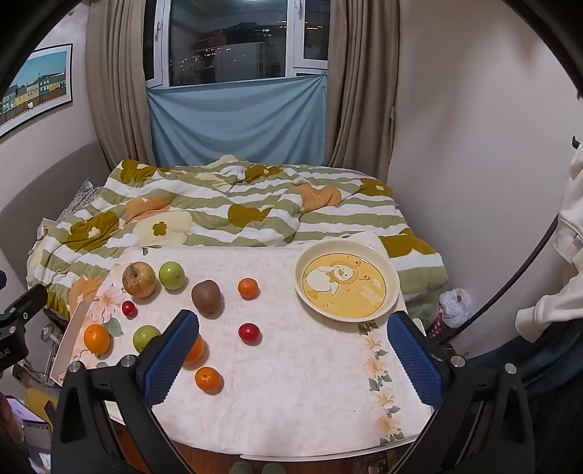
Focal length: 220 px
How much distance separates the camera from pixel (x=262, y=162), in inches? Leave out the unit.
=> 62
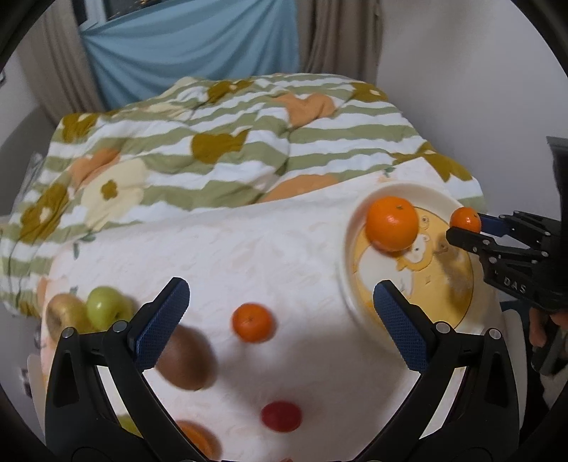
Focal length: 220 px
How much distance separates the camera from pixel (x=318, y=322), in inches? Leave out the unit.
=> 7
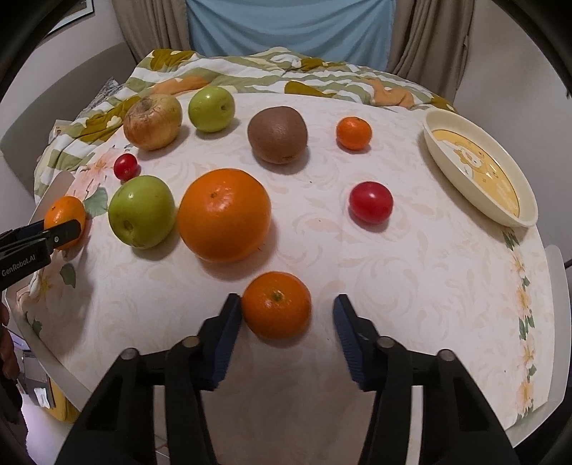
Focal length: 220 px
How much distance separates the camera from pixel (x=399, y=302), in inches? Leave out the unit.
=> 5
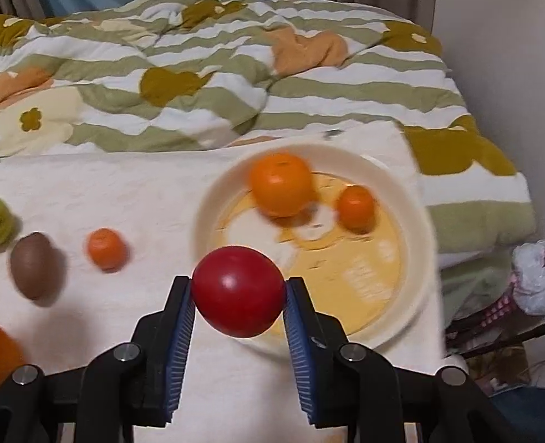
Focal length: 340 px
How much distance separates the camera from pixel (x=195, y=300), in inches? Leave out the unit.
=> 4
